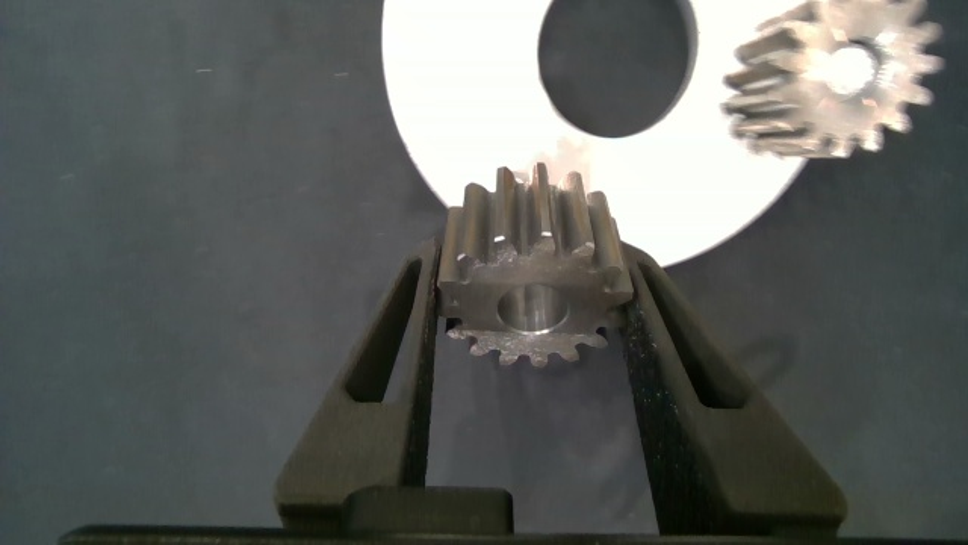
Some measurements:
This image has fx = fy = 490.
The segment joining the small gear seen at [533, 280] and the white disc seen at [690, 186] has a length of 0.083 m.
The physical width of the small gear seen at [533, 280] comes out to 0.038 m.
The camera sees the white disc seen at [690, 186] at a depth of 0.156 m.
